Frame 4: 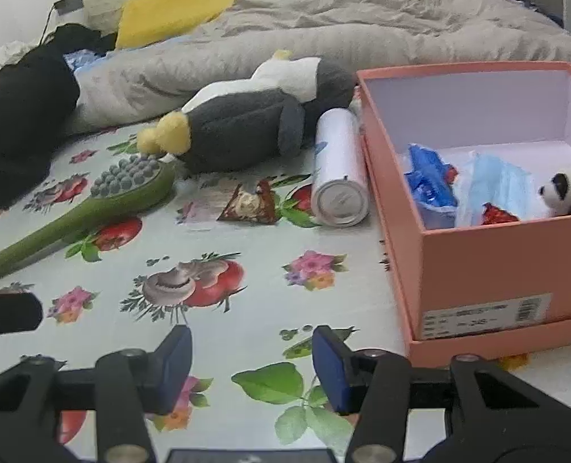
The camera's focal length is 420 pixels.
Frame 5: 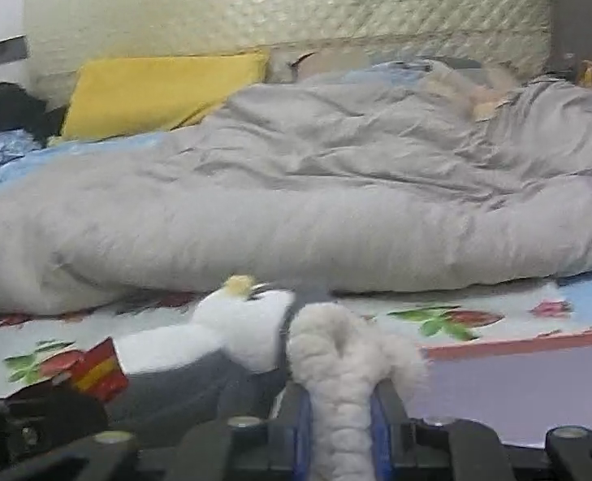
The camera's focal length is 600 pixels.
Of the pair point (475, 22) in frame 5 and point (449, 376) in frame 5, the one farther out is point (475, 22) in frame 5.
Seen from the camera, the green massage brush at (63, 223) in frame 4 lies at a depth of 48.2 cm.
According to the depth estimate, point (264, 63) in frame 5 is 186.1 cm from the camera.
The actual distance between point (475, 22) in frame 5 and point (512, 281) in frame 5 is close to 133.8 cm.
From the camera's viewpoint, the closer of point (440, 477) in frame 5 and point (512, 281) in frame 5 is point (440, 477) in frame 5.
